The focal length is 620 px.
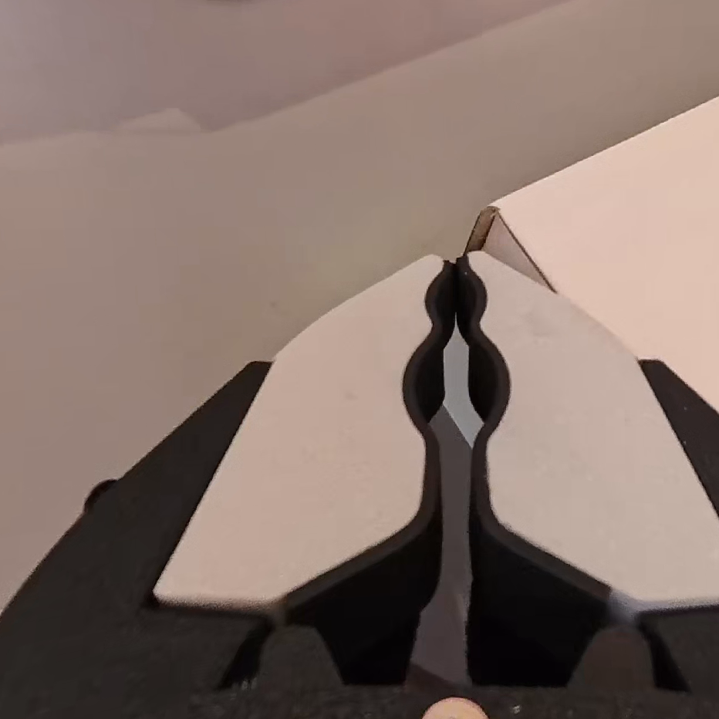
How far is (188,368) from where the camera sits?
22.0 centimetres

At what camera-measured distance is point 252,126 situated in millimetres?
255

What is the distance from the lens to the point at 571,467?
0.247 ft

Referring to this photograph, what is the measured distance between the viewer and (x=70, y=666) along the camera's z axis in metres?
0.07

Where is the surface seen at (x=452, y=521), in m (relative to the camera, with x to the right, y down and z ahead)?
(0.032, 0.051, 0.202)

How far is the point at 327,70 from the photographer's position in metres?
0.27

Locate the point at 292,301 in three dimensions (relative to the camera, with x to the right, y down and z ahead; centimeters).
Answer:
(-2.1, -2.2, 22.9)

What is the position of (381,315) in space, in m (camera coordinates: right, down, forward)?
(0.005, -0.008, 0.106)

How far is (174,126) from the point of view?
255mm

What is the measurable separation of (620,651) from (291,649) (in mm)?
31

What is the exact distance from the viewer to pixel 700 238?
0.402 ft

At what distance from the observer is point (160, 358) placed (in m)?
0.22

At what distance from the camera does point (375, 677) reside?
0.618ft
